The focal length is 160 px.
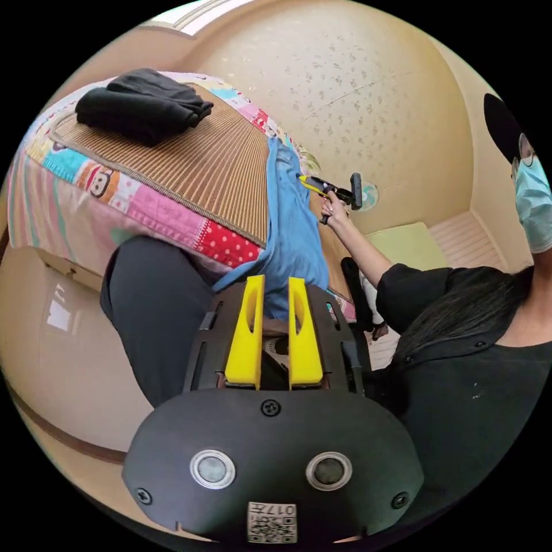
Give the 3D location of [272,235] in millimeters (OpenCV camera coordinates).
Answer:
(-16, -104, 352)

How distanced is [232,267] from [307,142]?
1.584 m

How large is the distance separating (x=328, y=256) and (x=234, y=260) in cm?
44.5

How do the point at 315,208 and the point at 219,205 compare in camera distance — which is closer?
the point at 219,205

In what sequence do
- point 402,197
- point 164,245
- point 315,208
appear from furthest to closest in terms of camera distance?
1. point 402,197
2. point 315,208
3. point 164,245

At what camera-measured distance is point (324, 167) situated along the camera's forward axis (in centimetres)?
139.5

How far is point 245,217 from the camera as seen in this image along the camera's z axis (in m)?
0.316

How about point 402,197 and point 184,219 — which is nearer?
point 184,219

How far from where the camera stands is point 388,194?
1.590m

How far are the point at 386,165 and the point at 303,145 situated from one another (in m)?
0.953

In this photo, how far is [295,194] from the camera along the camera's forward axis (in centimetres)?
52.8

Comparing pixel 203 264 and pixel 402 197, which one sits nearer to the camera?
pixel 203 264

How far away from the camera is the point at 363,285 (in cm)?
63.9

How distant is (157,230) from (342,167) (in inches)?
72.22

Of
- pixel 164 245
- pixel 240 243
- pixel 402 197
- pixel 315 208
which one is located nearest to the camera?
pixel 164 245

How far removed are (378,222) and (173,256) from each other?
257.7 cm

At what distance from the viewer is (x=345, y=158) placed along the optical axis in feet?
4.224

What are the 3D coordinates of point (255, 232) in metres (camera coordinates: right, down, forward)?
(-0.051, -0.103, 0.326)

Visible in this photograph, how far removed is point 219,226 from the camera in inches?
10.61

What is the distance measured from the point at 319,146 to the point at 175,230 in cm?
165.4

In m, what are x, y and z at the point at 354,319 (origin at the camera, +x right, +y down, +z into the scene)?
(0.319, 0.161, 0.637)

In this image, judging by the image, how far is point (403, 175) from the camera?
1.321m

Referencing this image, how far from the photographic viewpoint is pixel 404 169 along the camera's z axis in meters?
1.250
